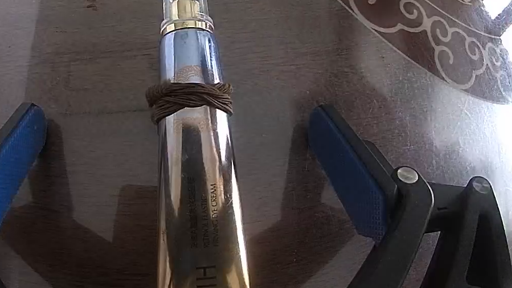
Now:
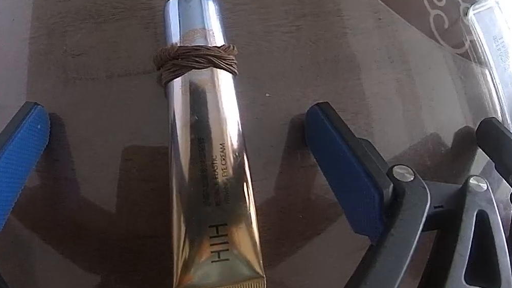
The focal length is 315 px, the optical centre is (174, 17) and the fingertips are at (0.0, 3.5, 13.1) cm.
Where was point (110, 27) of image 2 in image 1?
[105, 60]
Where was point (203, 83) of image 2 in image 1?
[196, 121]
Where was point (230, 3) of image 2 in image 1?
[227, 41]
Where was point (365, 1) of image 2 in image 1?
[367, 39]
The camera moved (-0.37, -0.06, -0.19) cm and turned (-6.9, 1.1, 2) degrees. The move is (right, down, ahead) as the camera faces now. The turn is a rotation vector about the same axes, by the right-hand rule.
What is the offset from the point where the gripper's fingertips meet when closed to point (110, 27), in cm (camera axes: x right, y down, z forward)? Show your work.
In image 1: (105, 60)
Lens distortion: small
Without the rotation = (105, 60) rotated by (6.9, -1.1, -2) degrees = (100, 24)
Parallax in x = 100 - 110 = -10 px
Pixels from centre = 100 - 174 = -74 px
Depth = (focal length * move right - pixels from centre * move ahead) / parallax = (315 * (-0.37) - (-74) * (-0.19)) / (-10) = (-116.55 - 14.06) / (-10) = -130.61 / (-10) = 13.1 cm
Right of the camera = (x - centre x) * depth / focal length = (110 - 174) * 13.1 / 315 = -2.7 cm
Down from the camera = (y - centre y) * depth / focal length = (27 - 17) * 13.1 / 315 = 0.4 cm
From the fingertips = (right, down, depth) - fingertips = (-2.7, 0.4, 13.1) - (0.0, 3.5, 13.1) = (-2.7, -3.1, 0.0) cm
Between the fingers? no
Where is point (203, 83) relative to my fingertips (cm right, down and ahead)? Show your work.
In image 1: (196, 121)
Lens distortion: small
Without the rotation = (196, 121) rotated by (6.9, -1.1, -2) degrees = (192, 80)
Parallax in x = 192 - 203 = -11 px
Pixels from centre = 192 - 174 = 18 px
Depth = (focal length * move right - pixels from centre * move ahead) / parallax = (315 * (-0.37) - 18 * (-0.19)) / (-11) = (-116.55 - (-3.42)) / (-11) = -113.13 / (-11) = 10.3 cm
Right of the camera = (x - centre x) * depth / focal length = (203 - 174) * 10.3 / 315 = 0.9 cm
Down from the camera = (y - centre y) * depth / focal length = (83 - 17) * 10.3 / 315 = 2.2 cm
From the fingertips = (right, down, depth) - fingertips = (0.9, 2.2, 10.3) - (0.0, 3.5, 13.1) = (0.9, -1.3, -2.8) cm
Between the fingers? no
